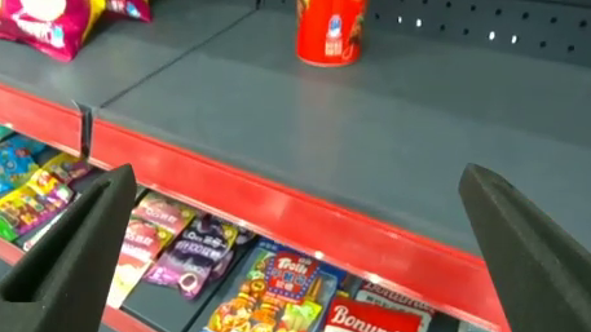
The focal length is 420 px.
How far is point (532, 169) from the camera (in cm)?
30.2
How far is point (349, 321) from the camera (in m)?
0.635
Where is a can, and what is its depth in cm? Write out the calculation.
Position in the image: (331, 12)
Endpoints: (298, 14), (364, 14)
Span in the image = 364 - 298 = 66 px
True span ≈ 6.1 cm
Depth = focal length · true span / span in the image = 420 · 6.1 / 66 = 38.8 cm
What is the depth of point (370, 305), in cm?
66.5
